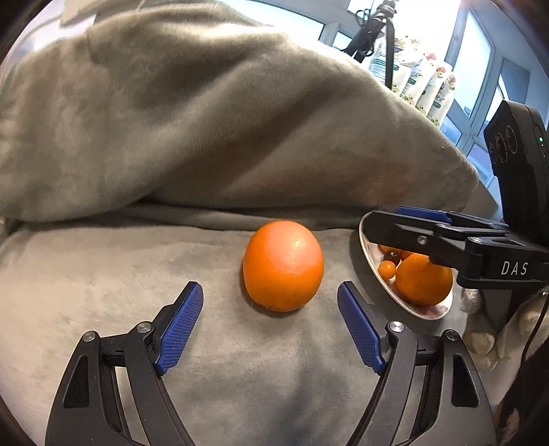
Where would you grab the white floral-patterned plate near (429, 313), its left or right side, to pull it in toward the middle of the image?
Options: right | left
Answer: left
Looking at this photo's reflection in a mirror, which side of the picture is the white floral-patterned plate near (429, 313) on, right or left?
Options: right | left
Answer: left
